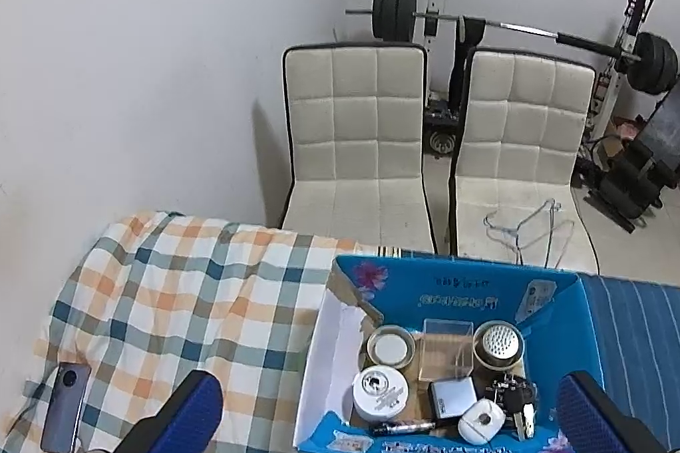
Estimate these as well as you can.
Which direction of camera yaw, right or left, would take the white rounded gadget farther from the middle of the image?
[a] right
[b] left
[b] left
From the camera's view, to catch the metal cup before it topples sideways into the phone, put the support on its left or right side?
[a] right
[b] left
[b] left
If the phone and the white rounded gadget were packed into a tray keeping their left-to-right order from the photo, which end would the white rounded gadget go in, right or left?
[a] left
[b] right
[b] right
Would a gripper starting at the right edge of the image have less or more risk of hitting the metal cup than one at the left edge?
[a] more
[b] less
[a] more
